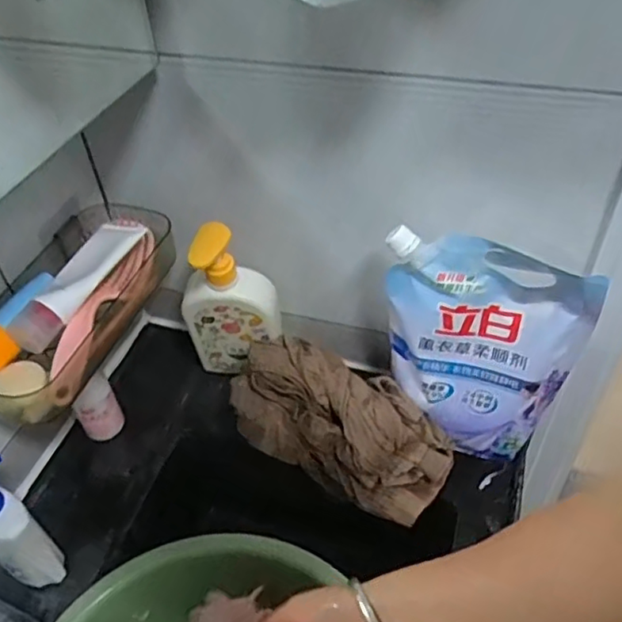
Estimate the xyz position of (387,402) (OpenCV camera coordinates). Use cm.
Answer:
(7.8, 9.3, 62.3)

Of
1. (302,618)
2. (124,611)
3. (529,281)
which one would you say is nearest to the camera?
(302,618)

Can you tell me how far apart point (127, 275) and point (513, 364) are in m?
0.390

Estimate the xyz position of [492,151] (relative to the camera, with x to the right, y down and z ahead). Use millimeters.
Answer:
(157, -138, 528)

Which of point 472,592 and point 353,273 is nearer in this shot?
point 472,592

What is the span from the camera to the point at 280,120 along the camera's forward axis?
0.560 metres

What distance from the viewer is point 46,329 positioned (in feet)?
1.791

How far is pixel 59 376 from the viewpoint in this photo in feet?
1.750

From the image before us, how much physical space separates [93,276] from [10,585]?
0.303 m

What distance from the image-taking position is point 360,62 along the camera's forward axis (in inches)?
19.19

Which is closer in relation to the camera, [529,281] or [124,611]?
[529,281]

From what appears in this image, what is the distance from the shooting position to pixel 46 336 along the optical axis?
1.796ft

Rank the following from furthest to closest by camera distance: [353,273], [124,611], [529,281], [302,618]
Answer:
[353,273], [124,611], [529,281], [302,618]

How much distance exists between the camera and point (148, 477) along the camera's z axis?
0.648 m

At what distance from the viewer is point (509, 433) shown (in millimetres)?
627

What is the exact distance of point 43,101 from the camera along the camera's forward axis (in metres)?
0.644

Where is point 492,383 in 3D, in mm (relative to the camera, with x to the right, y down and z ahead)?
(177, 70, 596)

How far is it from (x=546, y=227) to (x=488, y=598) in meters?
0.336

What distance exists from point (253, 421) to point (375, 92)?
13.50 inches

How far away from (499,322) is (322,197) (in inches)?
8.29

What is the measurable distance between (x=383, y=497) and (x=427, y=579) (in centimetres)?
18.1

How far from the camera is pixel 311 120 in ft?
1.814

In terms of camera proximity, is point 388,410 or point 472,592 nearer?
point 472,592
